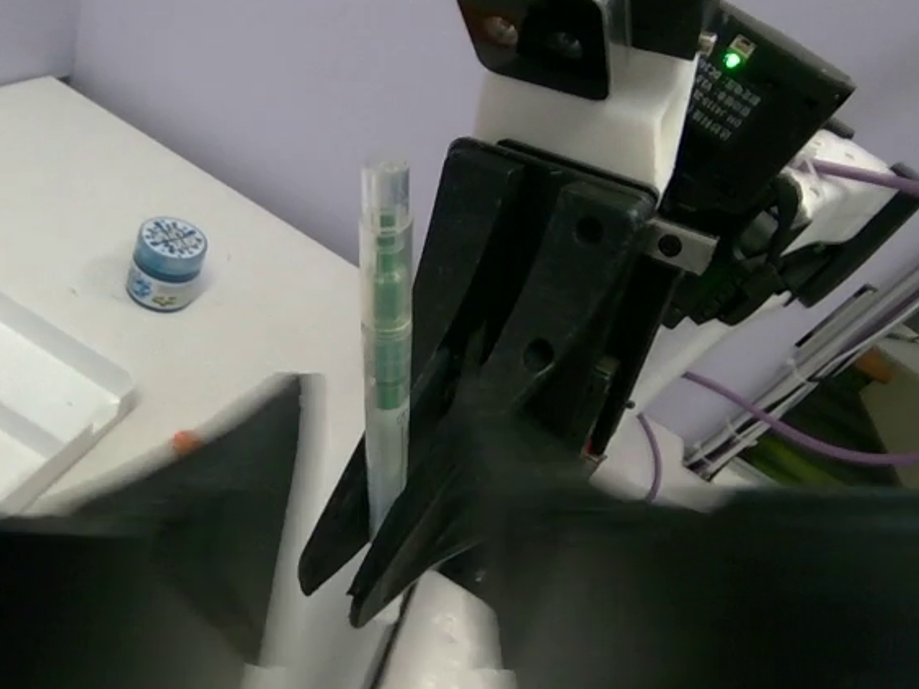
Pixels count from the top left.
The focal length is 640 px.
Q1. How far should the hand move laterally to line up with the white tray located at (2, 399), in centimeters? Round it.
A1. left 30 centimeters

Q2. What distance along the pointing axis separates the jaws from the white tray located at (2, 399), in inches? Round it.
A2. about 7 inches

